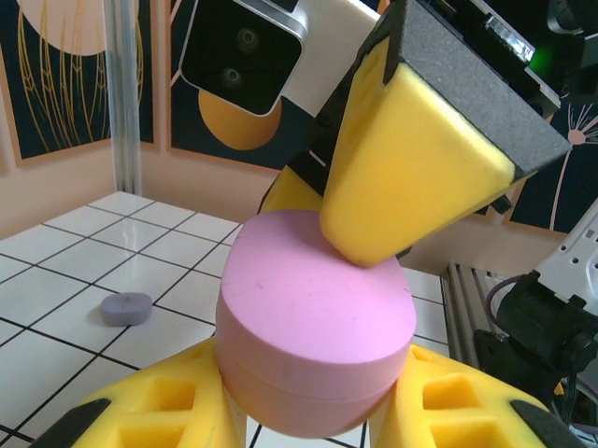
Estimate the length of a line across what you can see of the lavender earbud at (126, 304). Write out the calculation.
Actual size ~ 4.2 cm
Endpoints: (126, 292), (126, 326)
Size in pixels = 326 - 292 = 34 px
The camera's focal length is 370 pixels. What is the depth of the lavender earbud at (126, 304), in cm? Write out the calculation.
Distance from the camera = focal length * actual size / size in pixels = 370 * 4.2 / 34 = 45.7 cm
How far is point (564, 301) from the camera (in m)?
0.365
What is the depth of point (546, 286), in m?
0.381
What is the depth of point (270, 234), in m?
0.085
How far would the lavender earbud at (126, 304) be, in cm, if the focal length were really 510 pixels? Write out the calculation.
Distance from the camera = focal length * actual size / size in pixels = 510 * 4.2 / 34 = 63.0 cm
